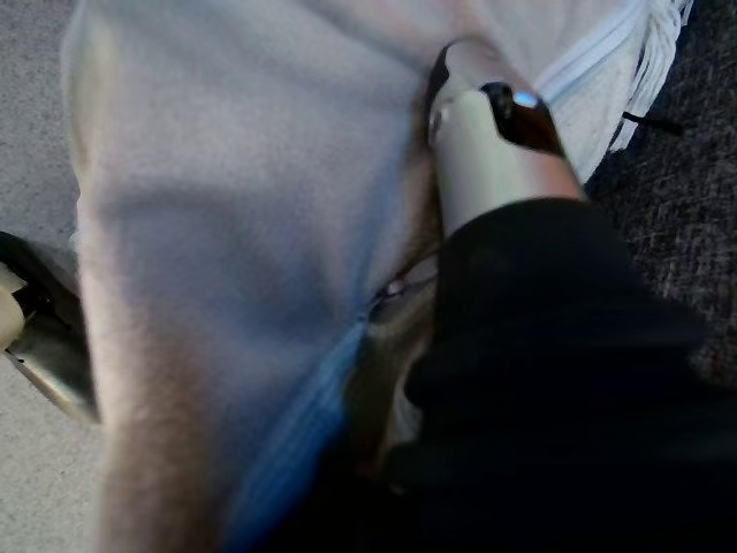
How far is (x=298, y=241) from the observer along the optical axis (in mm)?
78

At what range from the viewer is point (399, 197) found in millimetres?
78

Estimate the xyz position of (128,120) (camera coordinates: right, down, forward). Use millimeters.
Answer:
(-55, -37, 81)

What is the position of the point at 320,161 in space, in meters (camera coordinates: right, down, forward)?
(-0.010, -0.027, 0.079)

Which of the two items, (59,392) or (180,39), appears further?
(59,392)

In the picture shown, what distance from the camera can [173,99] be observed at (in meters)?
0.081

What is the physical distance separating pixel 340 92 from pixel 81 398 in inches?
11.52

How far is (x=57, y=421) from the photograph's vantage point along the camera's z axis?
0.840 ft

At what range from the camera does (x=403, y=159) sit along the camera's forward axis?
0.079 meters

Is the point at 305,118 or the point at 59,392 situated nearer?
the point at 305,118

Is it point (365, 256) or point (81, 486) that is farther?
point (81, 486)

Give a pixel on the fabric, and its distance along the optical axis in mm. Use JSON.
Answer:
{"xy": [230, 230], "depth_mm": 78}

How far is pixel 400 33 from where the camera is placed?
80 mm

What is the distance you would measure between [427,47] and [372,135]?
0.024 m

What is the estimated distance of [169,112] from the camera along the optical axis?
8.0cm

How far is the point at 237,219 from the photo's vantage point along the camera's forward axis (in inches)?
3.08

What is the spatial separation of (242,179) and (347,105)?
1.15 inches

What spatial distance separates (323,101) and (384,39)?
20mm
